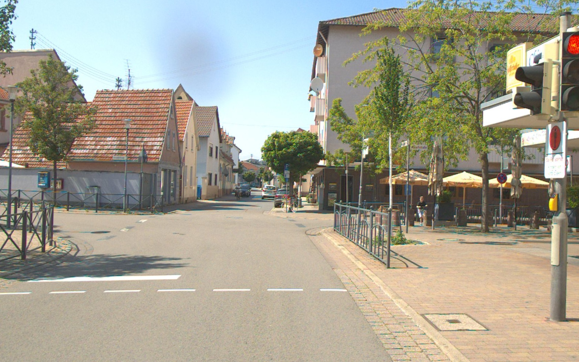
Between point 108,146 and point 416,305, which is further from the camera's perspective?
point 108,146

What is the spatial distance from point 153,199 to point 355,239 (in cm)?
2290

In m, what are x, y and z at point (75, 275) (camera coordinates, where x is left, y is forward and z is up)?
(3.68, 10.22, -1.54)

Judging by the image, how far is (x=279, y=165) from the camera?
3791 centimetres

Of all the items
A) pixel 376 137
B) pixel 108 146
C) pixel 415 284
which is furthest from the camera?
pixel 108 146

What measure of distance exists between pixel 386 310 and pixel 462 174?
2872 centimetres

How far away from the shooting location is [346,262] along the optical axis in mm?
11957

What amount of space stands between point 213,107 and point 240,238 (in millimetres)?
45164

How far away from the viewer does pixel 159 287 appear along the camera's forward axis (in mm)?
8514

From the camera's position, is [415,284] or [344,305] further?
[415,284]

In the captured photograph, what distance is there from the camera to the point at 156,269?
1088 centimetres

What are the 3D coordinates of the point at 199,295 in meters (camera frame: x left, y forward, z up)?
(1.20, 7.94, -1.46)

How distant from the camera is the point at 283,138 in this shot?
37894 millimetres

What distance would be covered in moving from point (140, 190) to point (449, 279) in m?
26.5

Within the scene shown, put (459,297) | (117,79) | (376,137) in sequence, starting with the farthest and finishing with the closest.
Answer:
(117,79)
(376,137)
(459,297)

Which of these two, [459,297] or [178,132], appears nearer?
[459,297]

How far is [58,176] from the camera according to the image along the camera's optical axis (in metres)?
34.5

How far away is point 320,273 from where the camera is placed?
995 centimetres

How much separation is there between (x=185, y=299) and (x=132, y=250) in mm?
7499

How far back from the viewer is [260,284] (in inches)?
346

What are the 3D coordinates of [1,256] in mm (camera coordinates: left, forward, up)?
(5959, 12329, -1493)

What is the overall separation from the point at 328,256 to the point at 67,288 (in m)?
5.72

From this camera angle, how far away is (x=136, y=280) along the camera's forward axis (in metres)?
9.55
